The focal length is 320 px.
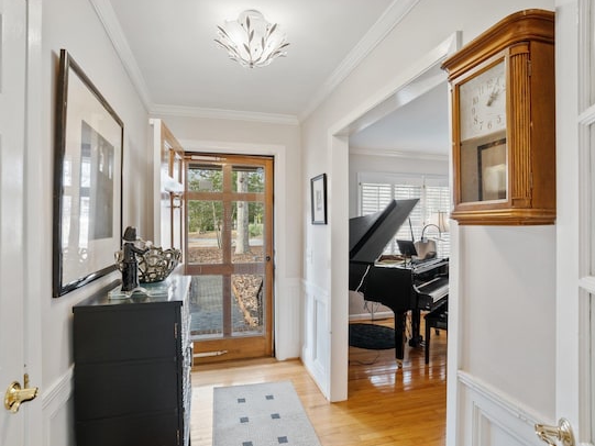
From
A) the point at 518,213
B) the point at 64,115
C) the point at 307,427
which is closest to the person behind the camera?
the point at 518,213

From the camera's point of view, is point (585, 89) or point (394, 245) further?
point (394, 245)

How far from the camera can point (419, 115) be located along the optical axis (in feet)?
10.8

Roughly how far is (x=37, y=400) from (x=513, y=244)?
163cm

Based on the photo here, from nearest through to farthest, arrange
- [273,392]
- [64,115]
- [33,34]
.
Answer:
[33,34]
[64,115]
[273,392]

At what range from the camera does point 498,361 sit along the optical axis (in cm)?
112

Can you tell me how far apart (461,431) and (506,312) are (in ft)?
1.88

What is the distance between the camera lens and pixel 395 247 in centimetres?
490

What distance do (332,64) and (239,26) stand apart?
825mm

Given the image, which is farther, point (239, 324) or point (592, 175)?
point (239, 324)

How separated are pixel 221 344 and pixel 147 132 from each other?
2275 mm

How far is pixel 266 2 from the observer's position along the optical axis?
1608 mm

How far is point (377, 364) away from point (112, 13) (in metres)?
3.54

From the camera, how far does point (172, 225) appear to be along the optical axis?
266 cm

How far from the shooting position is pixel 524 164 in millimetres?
813

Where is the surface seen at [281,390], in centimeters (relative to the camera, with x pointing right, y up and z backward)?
(-14, -146, -277)

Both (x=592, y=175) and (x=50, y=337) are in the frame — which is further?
(x=50, y=337)

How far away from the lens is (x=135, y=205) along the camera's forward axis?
2.43 m

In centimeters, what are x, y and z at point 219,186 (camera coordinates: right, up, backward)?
(-83, 39, -338)

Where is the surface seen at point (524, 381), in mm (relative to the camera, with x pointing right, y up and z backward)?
(728, -511, -1030)

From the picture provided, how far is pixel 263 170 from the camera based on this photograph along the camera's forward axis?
3500 millimetres

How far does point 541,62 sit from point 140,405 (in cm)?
182

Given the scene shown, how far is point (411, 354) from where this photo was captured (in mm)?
3576
